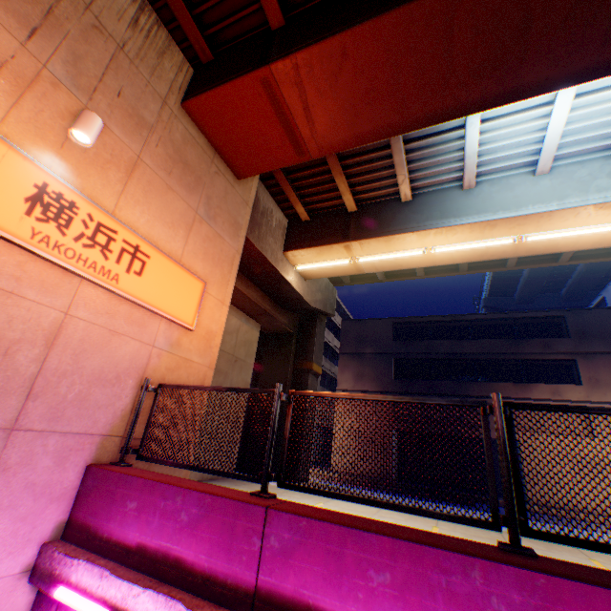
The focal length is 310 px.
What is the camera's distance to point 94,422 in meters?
4.43

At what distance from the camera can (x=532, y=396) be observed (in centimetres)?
1934

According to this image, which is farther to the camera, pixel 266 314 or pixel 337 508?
pixel 266 314

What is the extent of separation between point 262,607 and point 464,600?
175 cm

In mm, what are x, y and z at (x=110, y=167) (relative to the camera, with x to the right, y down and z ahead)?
(-3135, -2215, 4906)

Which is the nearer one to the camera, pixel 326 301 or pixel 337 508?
pixel 337 508

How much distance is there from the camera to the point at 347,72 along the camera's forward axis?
546 cm

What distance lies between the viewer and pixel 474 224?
28.3 ft

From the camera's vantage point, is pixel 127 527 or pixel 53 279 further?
pixel 53 279

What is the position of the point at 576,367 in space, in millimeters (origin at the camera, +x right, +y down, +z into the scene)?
(16999, 3867, 19188)

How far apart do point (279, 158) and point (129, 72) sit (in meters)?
3.21

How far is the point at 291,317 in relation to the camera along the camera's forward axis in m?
14.5

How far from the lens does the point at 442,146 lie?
817 centimetres

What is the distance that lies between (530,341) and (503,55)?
20.7 meters

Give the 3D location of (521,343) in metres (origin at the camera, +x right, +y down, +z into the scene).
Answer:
(14.71, 2.57, 20.78)

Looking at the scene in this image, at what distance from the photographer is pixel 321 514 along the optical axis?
9.95 ft

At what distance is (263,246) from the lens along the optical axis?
9750 mm

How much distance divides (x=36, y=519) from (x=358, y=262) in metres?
9.90

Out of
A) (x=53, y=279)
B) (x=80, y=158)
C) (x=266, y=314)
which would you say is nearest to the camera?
(x=53, y=279)

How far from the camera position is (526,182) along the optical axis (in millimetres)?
8414

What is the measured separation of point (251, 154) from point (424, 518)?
1050 centimetres

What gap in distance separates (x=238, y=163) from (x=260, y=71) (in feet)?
7.53

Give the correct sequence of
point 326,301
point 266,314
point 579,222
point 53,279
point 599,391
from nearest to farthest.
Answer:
point 53,279
point 579,222
point 266,314
point 326,301
point 599,391
